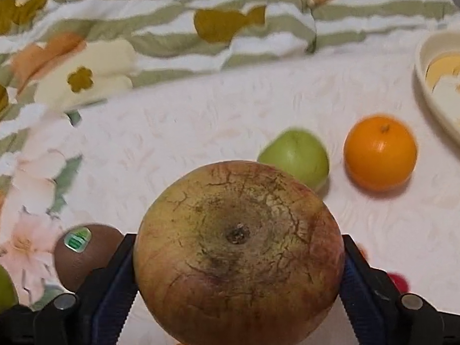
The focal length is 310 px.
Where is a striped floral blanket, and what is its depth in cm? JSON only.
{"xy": [135, 35], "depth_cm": 68.1}
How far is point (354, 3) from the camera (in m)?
0.711
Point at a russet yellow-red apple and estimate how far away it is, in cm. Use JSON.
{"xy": [237, 264], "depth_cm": 8.1}
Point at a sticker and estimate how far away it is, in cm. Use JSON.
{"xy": [78, 239], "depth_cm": 19.7}
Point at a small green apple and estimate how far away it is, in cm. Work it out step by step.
Position in the image: (294, 155)
Opposite edges: (272, 140), (329, 170)
Size in pixels = √((329 - 272)² + (170 - 140)²) = 64 px
Physical size ≈ 4.6 cm
Distance from the camera = focal length · physical size / size in pixels = 310 · 4.6 / 64 = 22.3 cm
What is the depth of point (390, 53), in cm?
31.4
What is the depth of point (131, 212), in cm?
24.9
